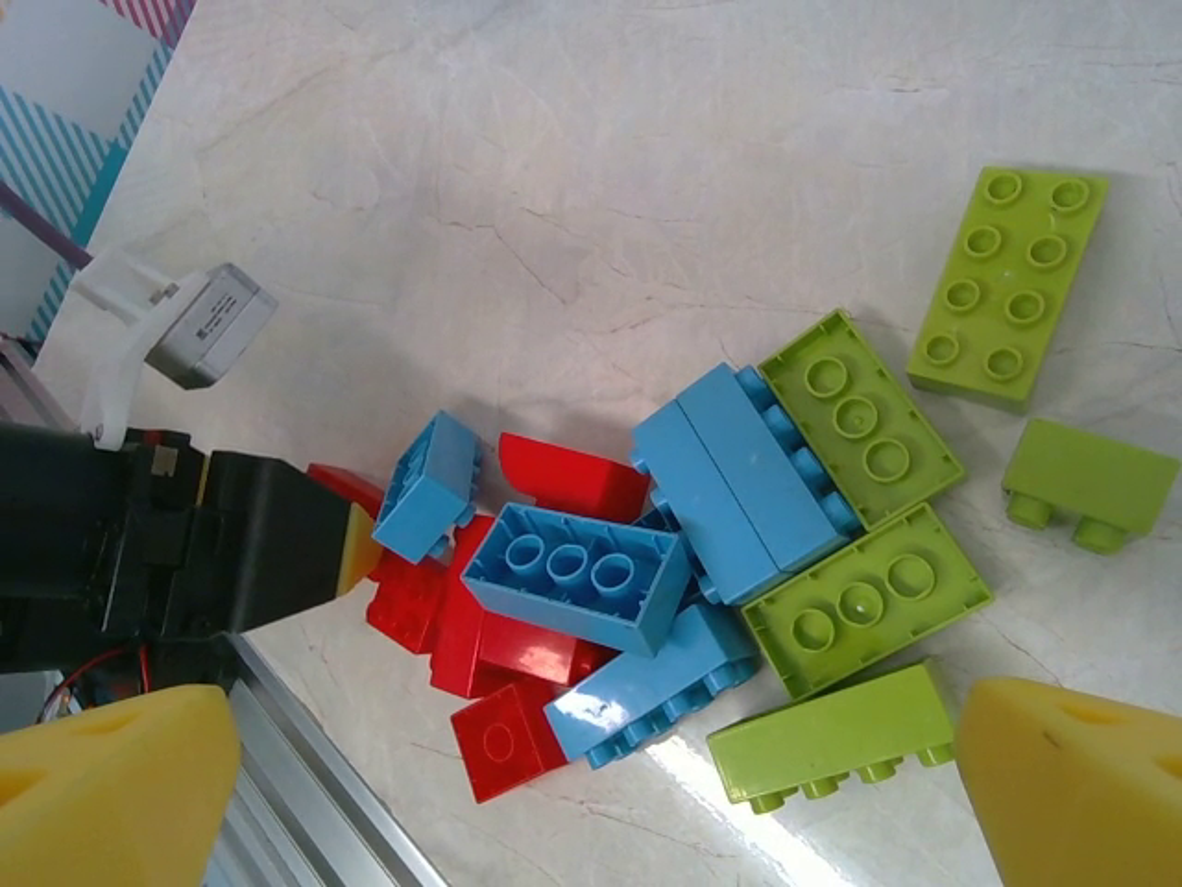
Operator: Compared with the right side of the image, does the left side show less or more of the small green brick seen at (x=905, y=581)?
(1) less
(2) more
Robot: 1
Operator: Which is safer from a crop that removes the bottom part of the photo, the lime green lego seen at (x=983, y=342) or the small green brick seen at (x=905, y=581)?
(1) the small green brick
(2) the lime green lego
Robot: 2
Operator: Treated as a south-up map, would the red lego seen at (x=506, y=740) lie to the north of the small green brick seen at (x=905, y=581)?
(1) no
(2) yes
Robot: 2
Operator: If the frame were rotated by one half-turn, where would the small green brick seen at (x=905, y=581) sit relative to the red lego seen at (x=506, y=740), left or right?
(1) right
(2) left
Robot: 2
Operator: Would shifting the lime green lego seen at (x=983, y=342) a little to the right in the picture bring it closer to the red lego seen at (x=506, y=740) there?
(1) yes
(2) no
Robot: 2
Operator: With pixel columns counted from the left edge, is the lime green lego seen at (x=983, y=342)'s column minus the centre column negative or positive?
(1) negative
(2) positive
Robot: 2
